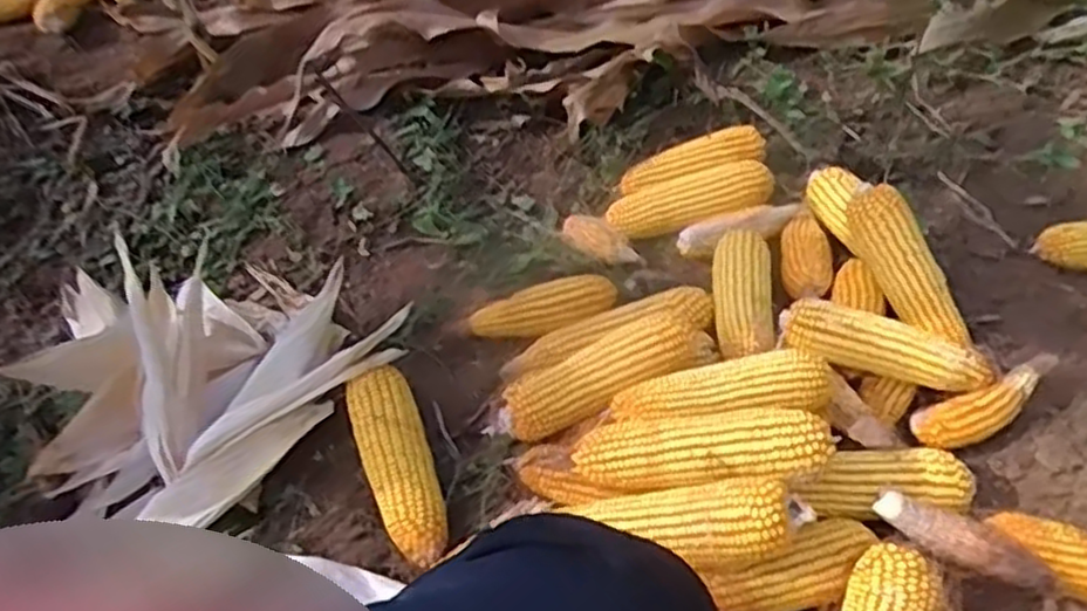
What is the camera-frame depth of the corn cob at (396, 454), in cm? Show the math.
Opposite edges: (370, 370), (428, 566)
True size parallel to the image plane: about 19.1 cm
Size in pixels = sqrt((428 - 370)^2 + (566 - 370)^2) = 204 px
Focal length: about 840 px
Depth = focal length * true size / size in pixels = 840 * 19.1 / 204 = 78.6 cm
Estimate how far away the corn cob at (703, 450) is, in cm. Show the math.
Opposite edges: (571, 460), (833, 439)
True size parallel to the image plane: about 22.0 cm
Size in pixels = sqrt((833 - 571)^2 + (460 - 439)^2) = 263 px
Depth = focal length * true size / size in pixels = 840 * 22.0 / 263 = 70.3 cm
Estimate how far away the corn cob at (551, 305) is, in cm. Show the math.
Opposite edges: (473, 334), (611, 281)
True size parallel to the image plane: about 15.8 cm
Size in pixels = sqrt((611 - 473)^2 + (334 - 281)^2) = 148 px
Depth = focal length * true size / size in pixels = 840 * 15.8 / 148 = 89.7 cm
